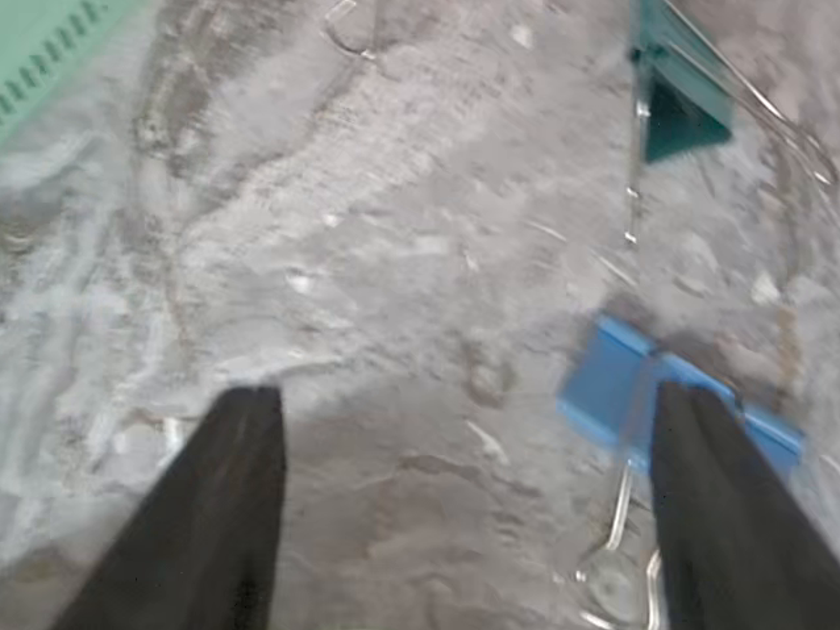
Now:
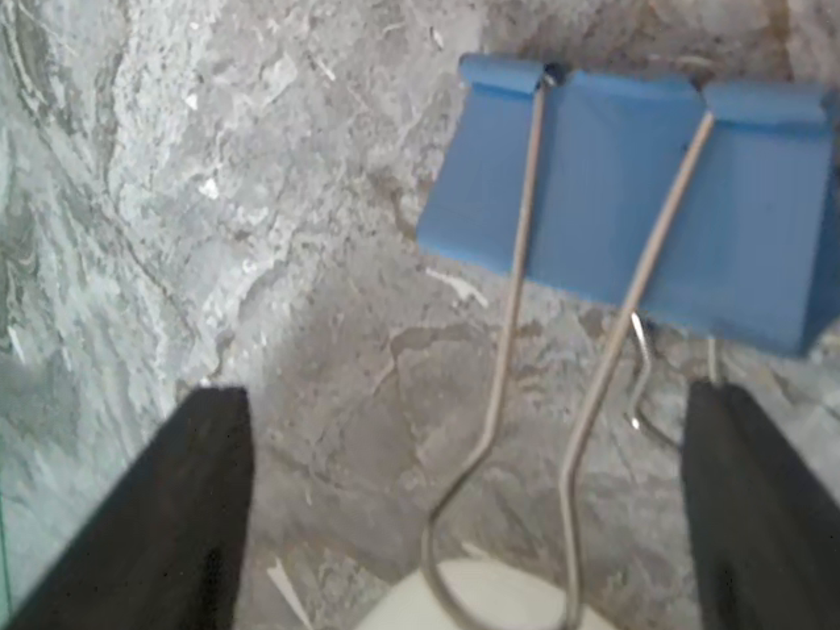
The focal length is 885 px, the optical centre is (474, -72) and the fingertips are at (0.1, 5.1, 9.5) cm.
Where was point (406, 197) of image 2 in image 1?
[484, 369]
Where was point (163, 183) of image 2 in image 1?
[253, 257]
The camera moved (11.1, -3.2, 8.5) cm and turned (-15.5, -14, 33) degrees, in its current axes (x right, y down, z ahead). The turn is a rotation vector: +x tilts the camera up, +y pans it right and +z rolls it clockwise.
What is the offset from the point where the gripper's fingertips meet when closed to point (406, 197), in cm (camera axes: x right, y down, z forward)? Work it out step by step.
Match in image 1: (484, 369)
Lens distortion: small
Without the rotation = (484, 369) rotated by (15.5, 14, -33) degrees = (855, -5)
Shift in x = 855 − 406 = 449 px
Pixels from centre = 855 − 474 = 381 px
Depth = (focal length × move right − pixels from centre × move ahead) / shift = (885 × 11.1 − 381 × 8.5) / 449 = (9823.5 − 3238.5) / 449 = 6585 / 449 = 14.7 cm
Right of the camera ≈ -1.1 cm
Down from the camera ≈ 4.2 cm
From the fingertips = (right, down, depth) − fingertips = (-1.1, 4.2, 14.7) − (0.1, 5.1, 9.5) = (-1.2, -0.9, 5.2) cm
Between the fingers? no
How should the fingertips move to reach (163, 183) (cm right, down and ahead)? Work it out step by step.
Match in image 1: (253, 257)
Lens distortion: small
Without the rotation = (253, 257) rotated by (15.5, 14, -33) degrees = (604, 15)
Shift in x = 604 − 163 = 441 px
Pixels from centre = 604 − 474 = 130 px
Depth = (focal length × move right − pixels from centre × move ahead) / shift = (885 × 11.1 − 130 × 8.5) / 441 = (9823.5 − 1105) / 441 = 8718.5 / 441 = 19.8 cm
Right of the camera ≈ -6.9 cm
Down from the camera ≈ 5.3 cm
From the fingertips = (right, down, depth) − fingertips = (-6.9, 5.3, 19.8) − (0.1, 5.1, 9.5) = (-7.0, 0.2, 10.3) cm
Between the fingers? no
